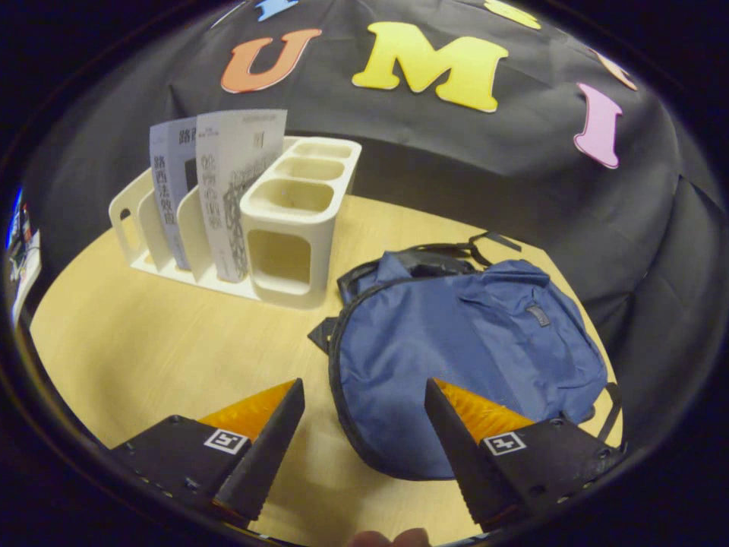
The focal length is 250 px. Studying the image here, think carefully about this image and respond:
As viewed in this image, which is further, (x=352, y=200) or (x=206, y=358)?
(x=352, y=200)

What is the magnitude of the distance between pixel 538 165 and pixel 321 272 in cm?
64.1

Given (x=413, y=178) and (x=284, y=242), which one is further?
(x=413, y=178)

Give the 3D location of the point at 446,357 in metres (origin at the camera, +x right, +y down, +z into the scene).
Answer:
(0.090, 0.100, 0.246)

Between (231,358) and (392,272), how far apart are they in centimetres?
26.1

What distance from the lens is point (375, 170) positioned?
0.65 metres

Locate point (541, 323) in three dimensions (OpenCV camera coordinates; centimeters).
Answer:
(26.8, 7.6, 30.1)

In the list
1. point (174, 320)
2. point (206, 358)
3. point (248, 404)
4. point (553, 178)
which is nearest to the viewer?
point (248, 404)

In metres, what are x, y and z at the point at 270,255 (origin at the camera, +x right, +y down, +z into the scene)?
(-0.132, -0.031, 0.336)

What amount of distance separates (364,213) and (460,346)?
483 millimetres

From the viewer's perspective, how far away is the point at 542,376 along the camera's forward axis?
22.9 centimetres

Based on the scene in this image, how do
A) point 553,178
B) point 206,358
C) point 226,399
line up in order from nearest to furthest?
point 226,399, point 206,358, point 553,178

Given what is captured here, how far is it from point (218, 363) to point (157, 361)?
0.11 meters

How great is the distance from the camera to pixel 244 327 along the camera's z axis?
313 mm

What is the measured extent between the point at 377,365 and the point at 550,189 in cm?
69.4

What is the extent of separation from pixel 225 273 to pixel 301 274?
124 mm

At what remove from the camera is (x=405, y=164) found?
0.62 metres

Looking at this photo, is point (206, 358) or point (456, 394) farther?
point (206, 358)

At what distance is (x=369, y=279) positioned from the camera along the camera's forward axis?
1.209 ft

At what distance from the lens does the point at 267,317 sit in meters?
0.33

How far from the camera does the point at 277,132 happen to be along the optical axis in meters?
0.32

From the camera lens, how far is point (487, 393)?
209 mm

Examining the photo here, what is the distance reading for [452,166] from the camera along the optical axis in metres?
0.58
